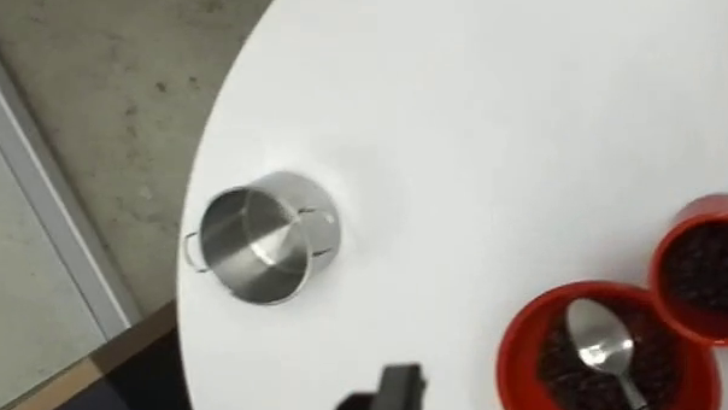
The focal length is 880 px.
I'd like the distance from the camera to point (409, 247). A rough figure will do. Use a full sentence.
From the viewpoint of this photo, point (409, 247) is 72 cm away.
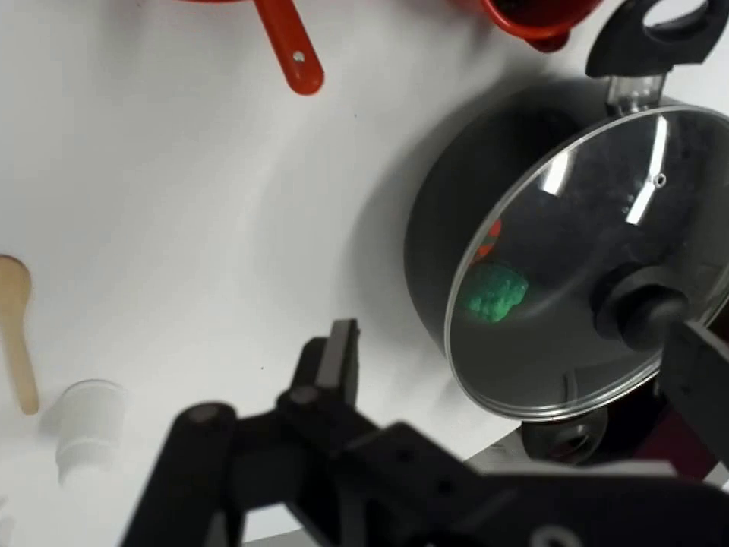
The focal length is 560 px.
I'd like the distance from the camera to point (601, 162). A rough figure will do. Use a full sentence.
From the viewpoint of this photo, point (601, 162) is 31 cm away.
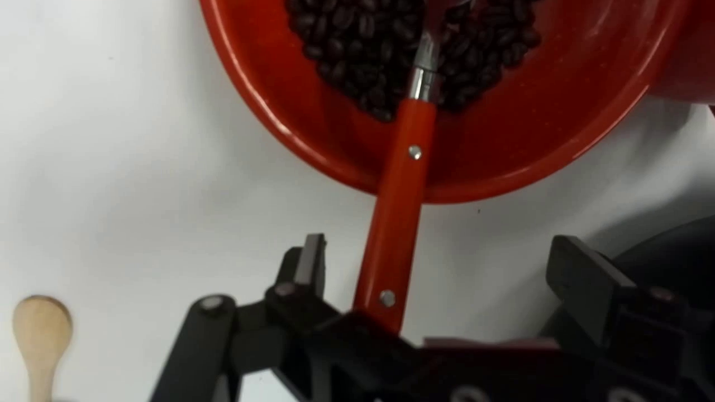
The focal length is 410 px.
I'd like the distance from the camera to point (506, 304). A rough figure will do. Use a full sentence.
From the viewpoint of this photo, point (506, 304) is 24 cm away.
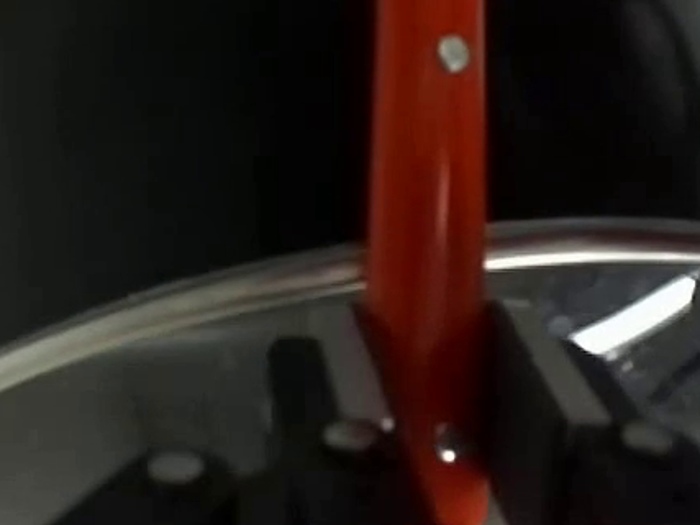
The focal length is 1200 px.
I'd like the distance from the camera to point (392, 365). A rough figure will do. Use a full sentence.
From the viewpoint of this photo, point (392, 365) is 15 cm away.
